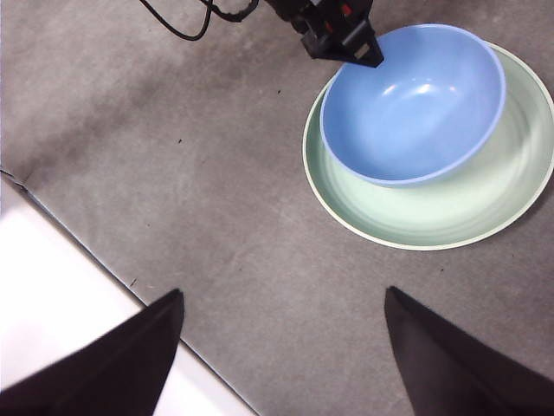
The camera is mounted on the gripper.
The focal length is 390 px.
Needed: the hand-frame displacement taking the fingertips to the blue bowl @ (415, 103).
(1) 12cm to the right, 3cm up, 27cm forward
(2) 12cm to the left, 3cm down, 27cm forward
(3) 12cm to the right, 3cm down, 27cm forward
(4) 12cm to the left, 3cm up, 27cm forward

(1)

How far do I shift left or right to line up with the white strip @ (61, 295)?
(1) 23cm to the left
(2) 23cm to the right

(1)

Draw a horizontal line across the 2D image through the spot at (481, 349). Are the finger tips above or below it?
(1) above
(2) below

(1)

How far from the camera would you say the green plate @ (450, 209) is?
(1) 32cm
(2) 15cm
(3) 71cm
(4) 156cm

(1)

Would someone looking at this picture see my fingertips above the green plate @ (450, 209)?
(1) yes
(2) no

(2)

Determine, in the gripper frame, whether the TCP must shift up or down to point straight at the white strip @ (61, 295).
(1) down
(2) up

(1)

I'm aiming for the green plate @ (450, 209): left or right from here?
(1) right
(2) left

(1)

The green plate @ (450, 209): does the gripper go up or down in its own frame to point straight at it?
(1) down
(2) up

(1)

